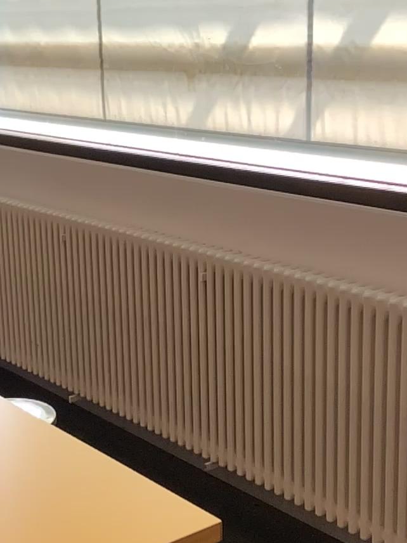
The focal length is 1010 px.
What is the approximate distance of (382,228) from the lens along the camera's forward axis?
2.83m

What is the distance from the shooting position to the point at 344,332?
2885 millimetres

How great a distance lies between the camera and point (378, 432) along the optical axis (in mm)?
2845

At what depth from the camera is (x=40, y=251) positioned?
414 centimetres

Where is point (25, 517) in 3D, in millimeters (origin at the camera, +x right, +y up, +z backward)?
(-258, -358, -1462)

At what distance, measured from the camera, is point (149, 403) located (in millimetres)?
3742

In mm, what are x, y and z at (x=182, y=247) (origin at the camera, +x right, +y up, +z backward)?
(-70, 82, -3430)

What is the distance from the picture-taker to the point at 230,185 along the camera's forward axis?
333 cm

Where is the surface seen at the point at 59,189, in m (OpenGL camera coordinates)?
(-0.59, 0.33, -4.11)

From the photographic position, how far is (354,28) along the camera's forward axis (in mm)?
3063

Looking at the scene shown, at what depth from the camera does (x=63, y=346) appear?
4157 millimetres

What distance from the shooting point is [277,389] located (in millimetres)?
3144
